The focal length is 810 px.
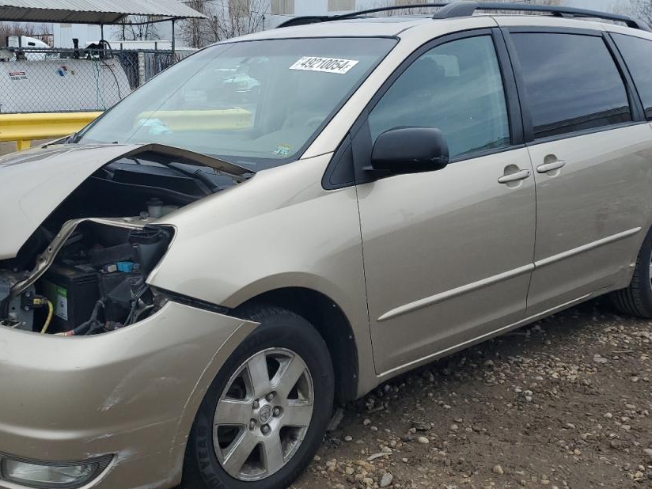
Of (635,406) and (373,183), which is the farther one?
(635,406)

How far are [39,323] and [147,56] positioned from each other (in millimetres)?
10993

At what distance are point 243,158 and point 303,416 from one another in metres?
1.05

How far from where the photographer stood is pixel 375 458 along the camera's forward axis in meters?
3.40

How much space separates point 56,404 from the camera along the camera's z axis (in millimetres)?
2400

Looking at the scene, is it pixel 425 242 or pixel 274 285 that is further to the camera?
pixel 425 242

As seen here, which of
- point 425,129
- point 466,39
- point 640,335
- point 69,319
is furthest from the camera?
point 640,335

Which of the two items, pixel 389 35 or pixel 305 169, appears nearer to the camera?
pixel 305 169

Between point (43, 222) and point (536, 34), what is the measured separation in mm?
2742

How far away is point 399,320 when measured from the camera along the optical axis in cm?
336

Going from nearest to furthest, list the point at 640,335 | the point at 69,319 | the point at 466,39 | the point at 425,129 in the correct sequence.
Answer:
the point at 69,319 → the point at 425,129 → the point at 466,39 → the point at 640,335

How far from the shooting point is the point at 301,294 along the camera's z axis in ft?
9.91

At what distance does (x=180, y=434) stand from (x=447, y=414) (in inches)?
62.1

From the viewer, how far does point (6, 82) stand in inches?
429

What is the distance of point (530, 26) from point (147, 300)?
265 cm

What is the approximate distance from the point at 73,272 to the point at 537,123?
2428mm

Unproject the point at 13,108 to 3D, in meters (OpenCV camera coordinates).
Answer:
(-4.33, -1.89, 10.98)

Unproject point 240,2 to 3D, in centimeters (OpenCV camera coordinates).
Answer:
(-504, -1418, 4686)

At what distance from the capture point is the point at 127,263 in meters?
2.73

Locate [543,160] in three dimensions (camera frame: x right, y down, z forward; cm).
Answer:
(106, -41, 398)

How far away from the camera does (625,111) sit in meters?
4.64

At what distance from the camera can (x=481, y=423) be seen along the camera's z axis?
12.3 ft

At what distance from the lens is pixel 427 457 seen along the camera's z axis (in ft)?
11.2
